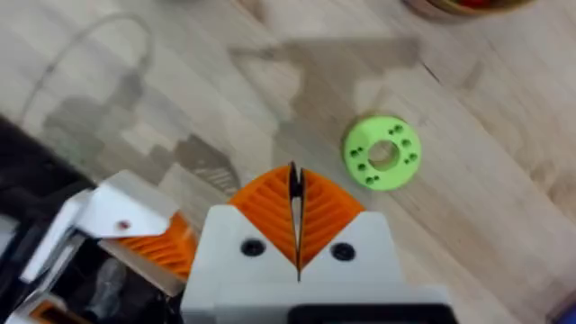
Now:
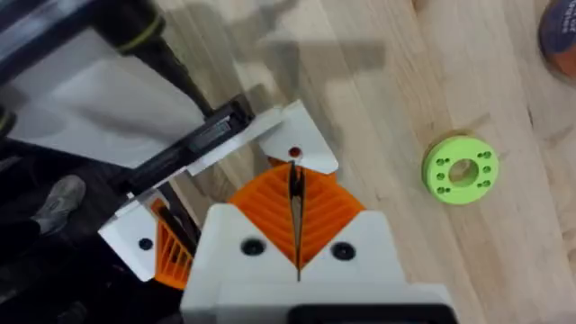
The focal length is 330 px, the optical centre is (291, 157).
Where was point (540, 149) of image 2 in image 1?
[459, 100]
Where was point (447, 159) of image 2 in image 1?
[360, 148]
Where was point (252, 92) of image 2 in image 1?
[148, 155]
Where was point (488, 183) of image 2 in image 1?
[415, 156]
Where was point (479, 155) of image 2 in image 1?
[390, 132]
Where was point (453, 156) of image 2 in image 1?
[364, 143]
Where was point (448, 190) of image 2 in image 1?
[377, 177]
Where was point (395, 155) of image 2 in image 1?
[311, 161]
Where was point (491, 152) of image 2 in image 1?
[402, 124]
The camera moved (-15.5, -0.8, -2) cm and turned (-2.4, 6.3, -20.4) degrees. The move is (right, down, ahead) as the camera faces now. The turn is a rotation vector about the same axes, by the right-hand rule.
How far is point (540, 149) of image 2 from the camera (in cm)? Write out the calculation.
Match in image 1: (459, 100)
Lens distortion: small
With the camera's turn undone = (459, 100) rotated by (2.4, -6.3, 20.4) degrees = (428, 142)
Shift in x = 428 − 540 = -112 px
Pixels from centre = 428 − 291 = 137 px
Depth = (focal length × move right − pixels from centre × move ahead) ÷ shift = (330 × (-15.5) − 137 × (-2)) ÷ (-112) = (-5115 − (-274)) ÷ (-112) = -4841 ÷ (-112) = 43.2 cm
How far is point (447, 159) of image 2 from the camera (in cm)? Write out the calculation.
Match in image 1: (360, 148)
Lens distortion: small
With the camera's turn undone = (360, 148) rotated by (2.4, -6.3, 20.4) degrees = (325, 153)
Shift in x = 325 − 447 = -122 px
Pixels from centre = 325 − 291 = 34 px
Depth = (focal length × move right − pixels from centre × move ahead) ÷ shift = (330 × (-15.5) − 34 × (-2)) ÷ (-122) = (-5115 − (-68)) ÷ (-122) = -5047 ÷ (-122) = 41.4 cm
